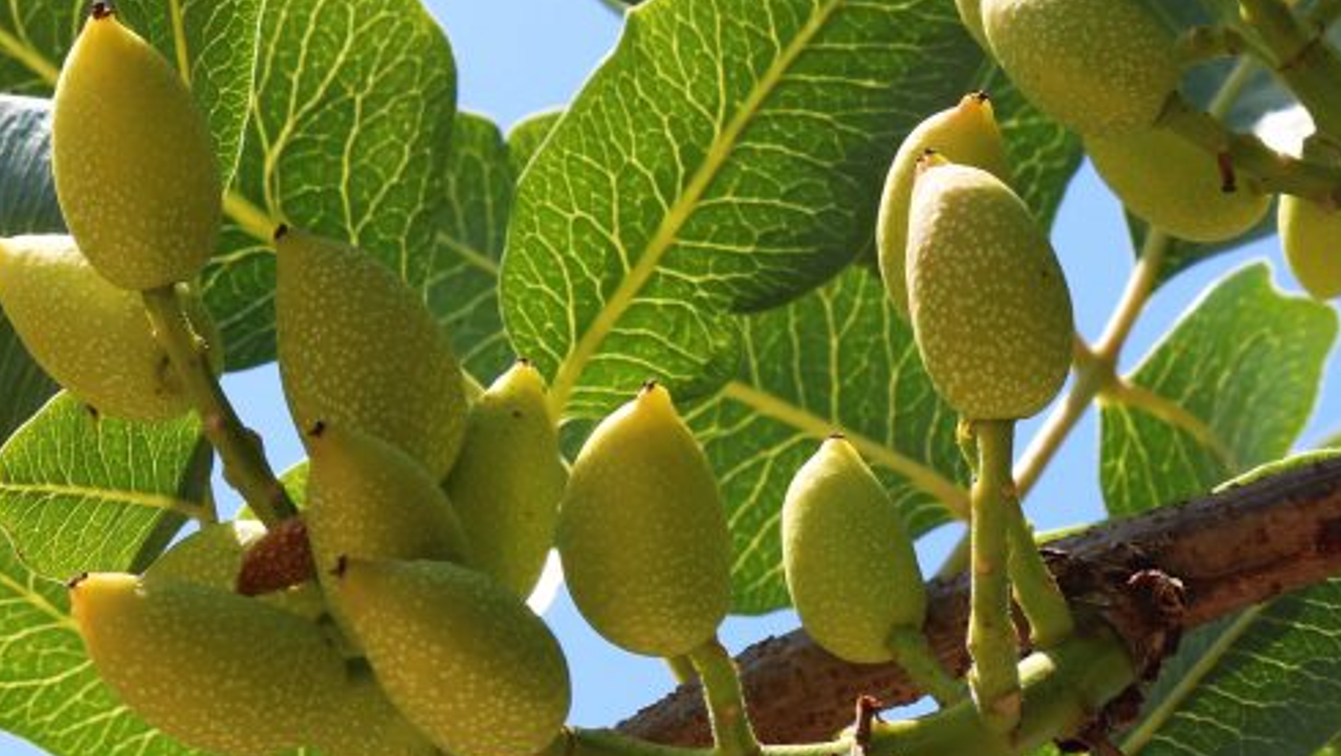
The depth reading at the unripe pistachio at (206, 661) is 34.5 cm.
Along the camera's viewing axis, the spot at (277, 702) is 34.8 cm out.
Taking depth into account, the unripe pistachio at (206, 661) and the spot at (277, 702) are 0.6 cm apart.
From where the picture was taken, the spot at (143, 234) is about 35.1 cm away.
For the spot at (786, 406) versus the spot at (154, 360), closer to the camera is the spot at (154, 360).
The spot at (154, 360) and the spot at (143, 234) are 1.3 cm apart.
